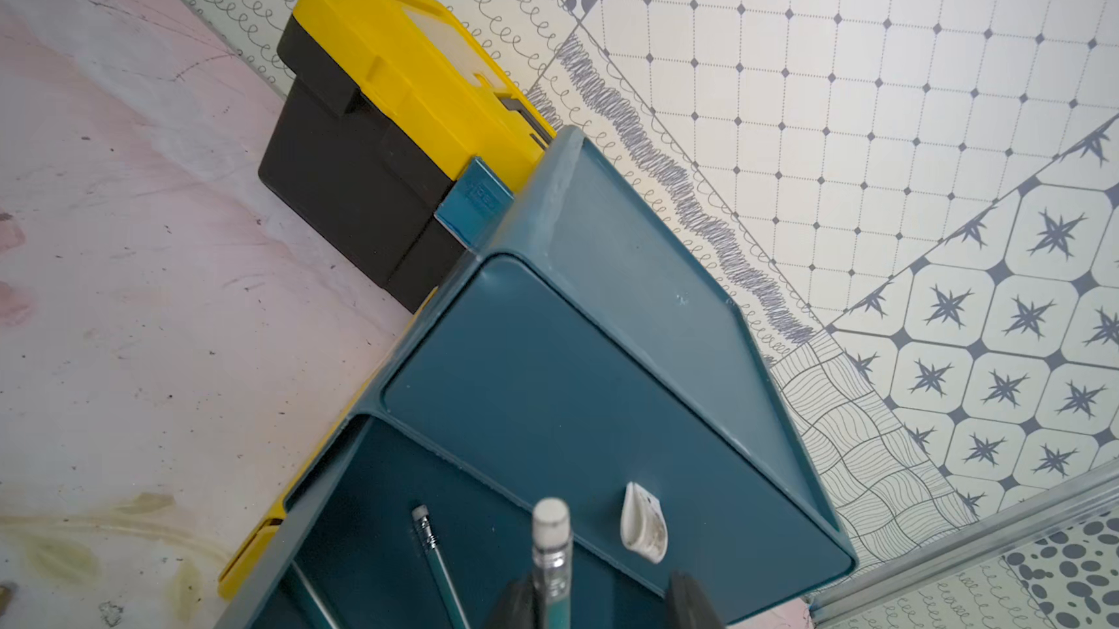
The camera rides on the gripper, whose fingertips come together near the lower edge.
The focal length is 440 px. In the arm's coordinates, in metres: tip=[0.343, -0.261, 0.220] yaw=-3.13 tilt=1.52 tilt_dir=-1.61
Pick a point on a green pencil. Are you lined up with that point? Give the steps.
Green pencil: at (553, 624)
Spot straight below the gripper: below the image
Error right in the image ≈ -0.013 m
Error up in the image ≈ -0.010 m, after correcting for the viewing angle (in raw pixels, the point is above the landing spot)
Image right, in the arm's axes = (cos(yaw), sin(yaw)) = (cos(-3.13), sin(-3.13)) = (-1.000, -0.012)
Image up, in the arm's axes = (-sin(yaw), cos(yaw)) = (0.012, -1.000)
Move = error right × image right + error up × image up = -0.013 × (-1.000, -0.012) + (-0.010) × (0.012, -1.000) = (0.013, 0.010) m
Target = tip + move = (0.343, -0.261) + (0.013, 0.010) = (0.356, -0.251) m
Length of the move = √(0.013² + 0.010²) = 0.016 m
Lined up (within 0.02 m)? 0.016 < 0.02, so yes
